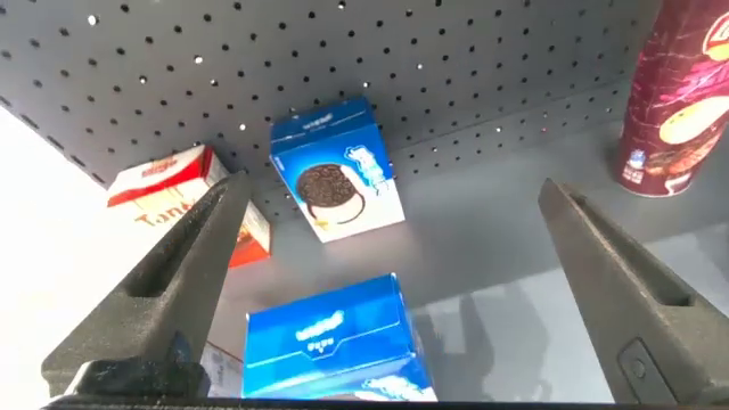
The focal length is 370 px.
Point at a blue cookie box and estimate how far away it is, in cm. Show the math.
Position in the image: (333, 343)
Opposite edges: (247, 337), (416, 337)
Size in the image = 416 − 247 = 169 px
Actual size ≈ 9.5 cm
Distance = focal length × actual size ÷ size in the image = 370 × 9.5 ÷ 169 = 20.8 cm
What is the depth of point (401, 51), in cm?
33.6
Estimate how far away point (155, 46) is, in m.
0.297
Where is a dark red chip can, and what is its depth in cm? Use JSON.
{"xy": [677, 115], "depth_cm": 29.0}
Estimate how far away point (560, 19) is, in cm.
33.4
